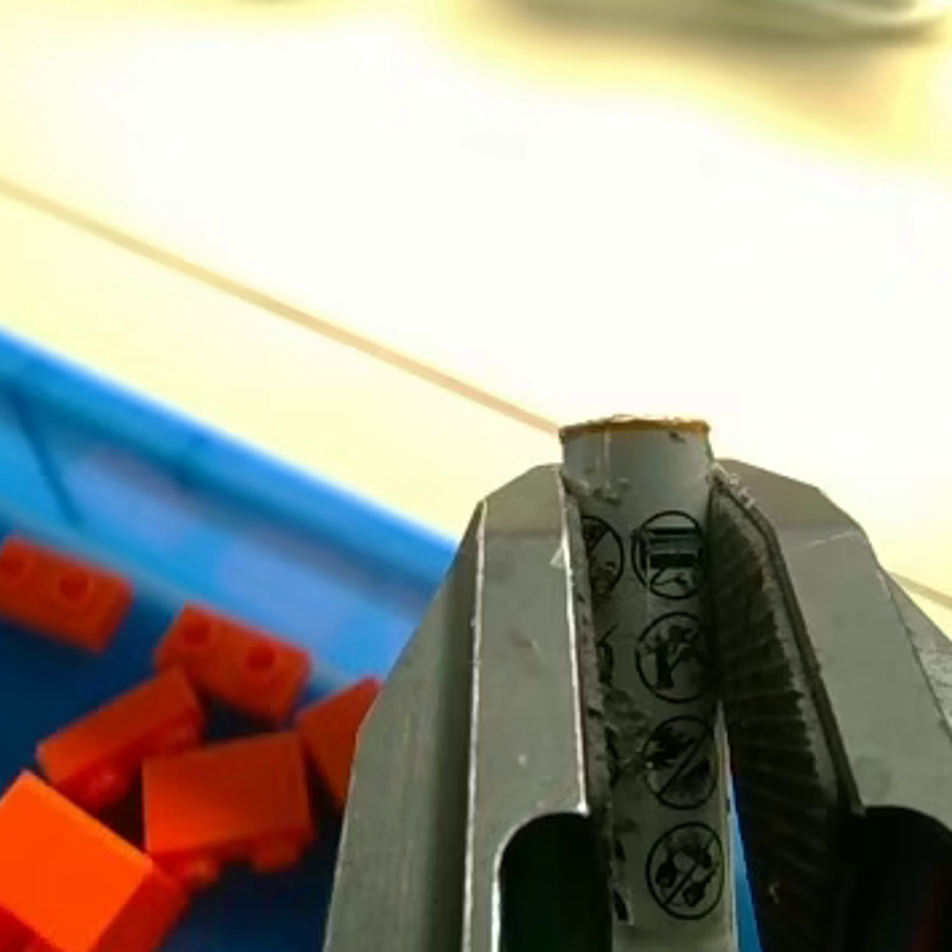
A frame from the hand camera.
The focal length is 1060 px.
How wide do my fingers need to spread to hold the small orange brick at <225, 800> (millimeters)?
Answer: about 30 millimeters
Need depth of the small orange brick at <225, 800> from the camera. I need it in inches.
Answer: about 7.7 inches
